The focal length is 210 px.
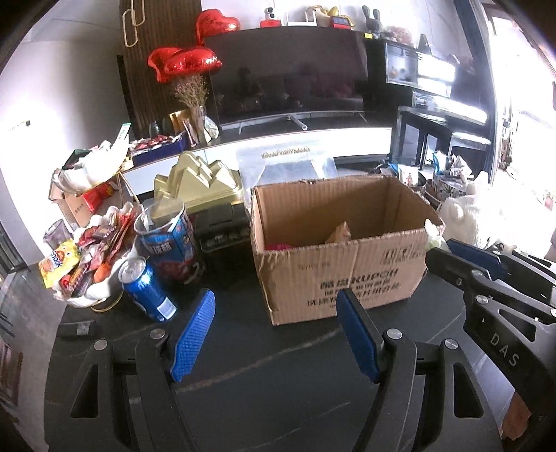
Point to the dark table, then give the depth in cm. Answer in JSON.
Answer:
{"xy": [278, 400], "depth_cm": 21.4}

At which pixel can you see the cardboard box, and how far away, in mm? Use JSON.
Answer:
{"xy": [348, 271], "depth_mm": 224}

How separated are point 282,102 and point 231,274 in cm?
140.5

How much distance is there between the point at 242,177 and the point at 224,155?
936mm

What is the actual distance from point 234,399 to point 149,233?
263mm

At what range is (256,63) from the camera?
43.08 inches

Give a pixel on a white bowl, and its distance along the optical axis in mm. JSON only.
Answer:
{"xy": [104, 289], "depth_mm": 257}

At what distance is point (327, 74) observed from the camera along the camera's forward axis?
1196 millimetres

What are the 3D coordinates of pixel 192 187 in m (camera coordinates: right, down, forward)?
(-0.163, -0.096, 0.392)

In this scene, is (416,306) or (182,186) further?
(182,186)

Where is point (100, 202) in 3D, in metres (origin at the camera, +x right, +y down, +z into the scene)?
(-1.967, -0.378, 1.793)

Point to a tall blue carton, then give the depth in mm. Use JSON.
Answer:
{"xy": [170, 240], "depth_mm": 301}

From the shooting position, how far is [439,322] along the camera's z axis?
0.249 metres

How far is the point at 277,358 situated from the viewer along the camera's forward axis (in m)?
0.260

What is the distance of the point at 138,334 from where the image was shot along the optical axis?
0.292 metres

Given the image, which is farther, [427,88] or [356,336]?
[427,88]

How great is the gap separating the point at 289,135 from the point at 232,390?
1.284m

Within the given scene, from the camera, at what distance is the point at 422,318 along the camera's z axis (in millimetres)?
264

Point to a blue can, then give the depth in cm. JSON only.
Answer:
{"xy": [148, 290], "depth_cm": 26.3}

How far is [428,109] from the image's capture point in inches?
40.57

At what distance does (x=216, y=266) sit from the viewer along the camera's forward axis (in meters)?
0.376

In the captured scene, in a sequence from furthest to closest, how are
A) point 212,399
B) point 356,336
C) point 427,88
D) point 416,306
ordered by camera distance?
point 427,88 > point 416,306 > point 212,399 > point 356,336
